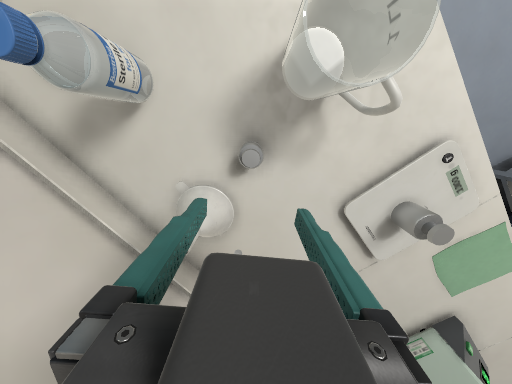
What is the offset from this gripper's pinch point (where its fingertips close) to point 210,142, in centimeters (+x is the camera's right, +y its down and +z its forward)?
(-7.7, -10.6, 15.8)

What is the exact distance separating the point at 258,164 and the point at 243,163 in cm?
3.2

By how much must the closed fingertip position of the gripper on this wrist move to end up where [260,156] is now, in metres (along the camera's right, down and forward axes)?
(0.011, -0.075, 0.125)

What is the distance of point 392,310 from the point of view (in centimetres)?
48.1

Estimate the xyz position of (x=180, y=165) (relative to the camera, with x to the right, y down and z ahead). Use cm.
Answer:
(-14.0, -4.9, 33.9)

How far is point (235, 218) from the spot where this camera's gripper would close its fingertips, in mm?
218

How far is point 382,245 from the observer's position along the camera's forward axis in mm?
387

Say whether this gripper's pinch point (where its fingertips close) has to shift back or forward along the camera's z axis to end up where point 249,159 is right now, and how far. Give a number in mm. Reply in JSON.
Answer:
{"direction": "forward", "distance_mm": 105}

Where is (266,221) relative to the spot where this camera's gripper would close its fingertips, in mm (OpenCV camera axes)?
(26, 44, 215)

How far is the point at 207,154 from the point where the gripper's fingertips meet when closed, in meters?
0.204

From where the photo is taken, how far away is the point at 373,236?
1.239 ft

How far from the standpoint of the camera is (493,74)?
1.085 metres

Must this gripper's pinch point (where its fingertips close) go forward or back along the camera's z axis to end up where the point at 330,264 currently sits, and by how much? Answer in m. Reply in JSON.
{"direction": "back", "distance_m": 0.069}

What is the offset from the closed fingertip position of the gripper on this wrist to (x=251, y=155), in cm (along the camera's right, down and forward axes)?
(-0.3, -7.2, 10.3)

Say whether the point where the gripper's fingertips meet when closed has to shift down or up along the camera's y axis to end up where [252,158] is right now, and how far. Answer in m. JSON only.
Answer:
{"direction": "up", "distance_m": 0.068}

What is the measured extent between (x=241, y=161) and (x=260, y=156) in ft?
0.103

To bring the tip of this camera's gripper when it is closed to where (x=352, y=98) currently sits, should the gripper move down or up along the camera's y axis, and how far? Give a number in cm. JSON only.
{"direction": "up", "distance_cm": 14.7}

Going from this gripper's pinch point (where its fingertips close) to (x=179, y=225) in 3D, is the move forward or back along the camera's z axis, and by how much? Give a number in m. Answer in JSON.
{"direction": "back", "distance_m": 0.052}

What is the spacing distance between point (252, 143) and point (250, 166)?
0.039 metres

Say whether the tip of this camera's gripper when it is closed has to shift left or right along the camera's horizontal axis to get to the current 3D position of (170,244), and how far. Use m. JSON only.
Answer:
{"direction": "left", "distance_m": 0.042}
